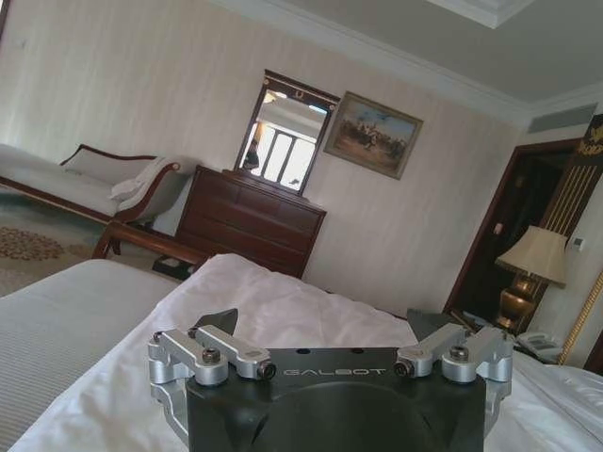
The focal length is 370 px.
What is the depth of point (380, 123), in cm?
349.5
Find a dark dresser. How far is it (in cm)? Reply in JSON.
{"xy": [236, 214], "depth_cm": 311.6}
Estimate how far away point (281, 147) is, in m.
3.473
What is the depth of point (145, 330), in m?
0.819
